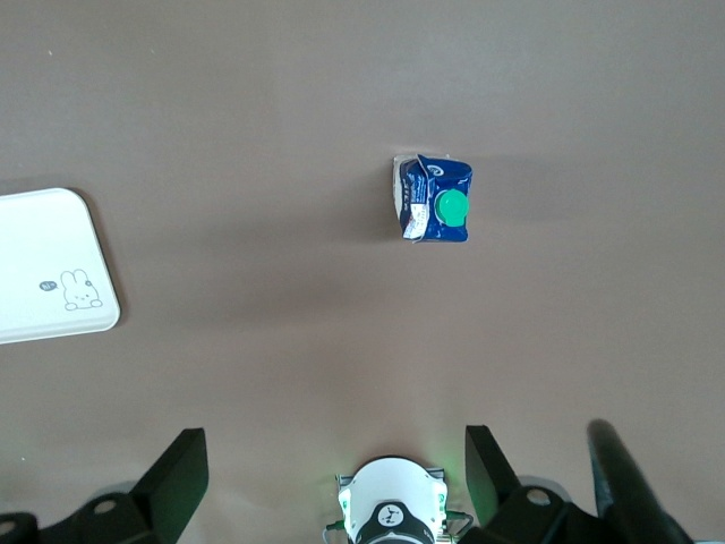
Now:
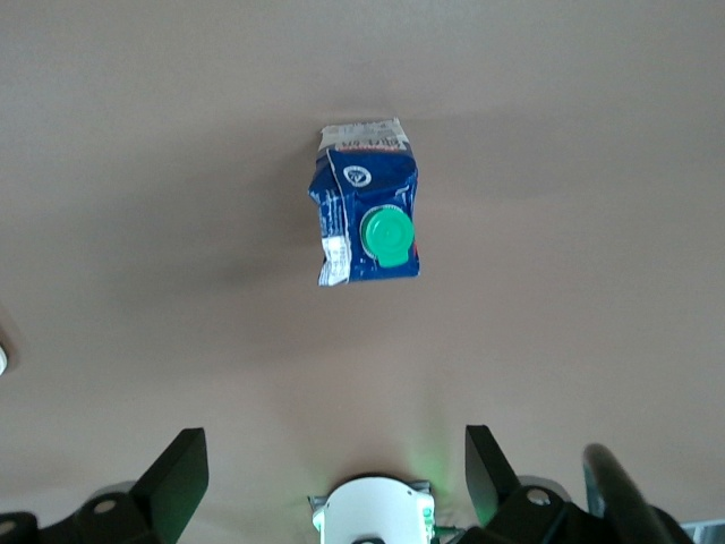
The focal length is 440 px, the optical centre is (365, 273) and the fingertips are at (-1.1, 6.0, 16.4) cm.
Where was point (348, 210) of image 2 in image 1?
[430, 187]
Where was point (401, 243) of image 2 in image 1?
[460, 212]
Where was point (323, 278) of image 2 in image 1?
[408, 231]
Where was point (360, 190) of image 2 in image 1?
[438, 177]
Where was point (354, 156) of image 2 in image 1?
[432, 160]
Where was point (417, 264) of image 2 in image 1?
[466, 233]
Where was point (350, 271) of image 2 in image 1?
[426, 228]
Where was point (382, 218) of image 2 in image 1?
[450, 195]
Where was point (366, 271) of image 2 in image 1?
[435, 230]
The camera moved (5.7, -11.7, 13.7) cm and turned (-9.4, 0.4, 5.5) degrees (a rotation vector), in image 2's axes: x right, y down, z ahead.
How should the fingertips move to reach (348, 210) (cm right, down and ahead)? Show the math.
Match in image 1: (430, 187)
Lens distortion: small
With the camera's turn undone = (430, 187) rotated by (9.4, -0.4, -5.5) degrees = (417, 103)
Parallax in y = 103 - 210 = -107 px
Pixels from centre = 103 - 273 = -170 px
Depth = (focal length * move down - pixels from centre * move ahead) / parallax = (440 * (-11.7) - (-170) * 13.7) / (-107) = (-5148 - (-2329)) / (-107) = -2819 / (-107) = 26.3 cm
Right of the camera = (x - centre x) * depth / focal length = (348 - 365) * 26.3 / 440 = -1.0 cm
Down from the camera = (y - centre y) * depth / focal length = (210 - 273) * 26.3 / 440 = -3.8 cm
From the fingertips = (right, down, depth) - fingertips = (-1.0, -3.8, 26.3) - (-1.1, 6.0, 16.4) = (0.1, -9.8, 9.9) cm
Is that point where the fingertips would close? no
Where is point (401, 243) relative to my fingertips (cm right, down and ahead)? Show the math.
Match in image 1: (460, 212)
Lens distortion: small
With the camera's turn undone = (460, 212) rotated by (9.4, -0.4, -5.5) degrees = (450, 127)
Parallax in y = 127 - 243 = -116 px
Pixels from centre = 127 - 273 = -146 px
Depth = (focal length * move down - pixels from centre * move ahead) / parallax = (440 * (-11.7) - (-146) * 13.7) / (-116) = (-5148 - (-2000.2)) / (-116) = -3147.8 / (-116) = 27.1 cm
Right of the camera = (x - centre x) * depth / focal length = (401 - 365) * 27.1 / 440 = 2.2 cm
Down from the camera = (y - centre y) * depth / focal length = (243 - 273) * 27.1 / 440 = -1.8 cm
From the fingertips = (right, down, depth) - fingertips = (2.2, -1.8, 27.1) - (-1.1, 6.0, 16.4) = (3.3, -7.8, 10.7) cm
Is that point where the fingertips would close? no
